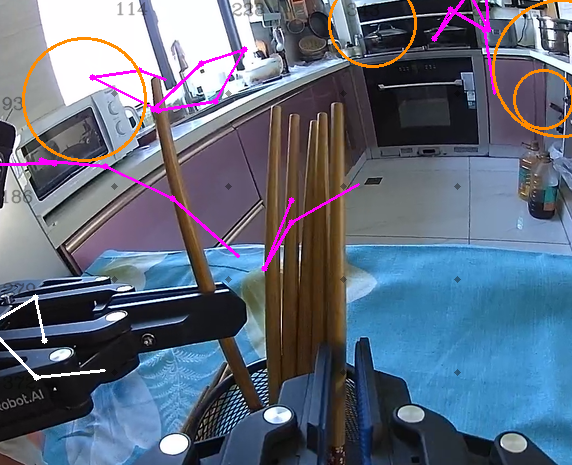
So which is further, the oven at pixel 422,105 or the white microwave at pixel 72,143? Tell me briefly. The oven sits farther back.
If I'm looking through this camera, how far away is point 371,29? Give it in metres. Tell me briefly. Looks like 2.21 m.
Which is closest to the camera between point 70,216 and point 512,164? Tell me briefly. Should be point 70,216.
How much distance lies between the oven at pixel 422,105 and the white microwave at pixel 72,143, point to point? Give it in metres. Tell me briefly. I get 2.10 m.
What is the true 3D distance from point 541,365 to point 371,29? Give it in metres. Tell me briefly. Somewhere around 2.70 m.
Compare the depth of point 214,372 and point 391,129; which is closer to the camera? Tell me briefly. Point 214,372.
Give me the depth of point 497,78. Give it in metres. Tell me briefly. 1.70 m, roughly.
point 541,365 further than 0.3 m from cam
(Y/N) N
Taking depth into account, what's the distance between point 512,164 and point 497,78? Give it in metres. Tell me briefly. The distance is about 0.61 m.
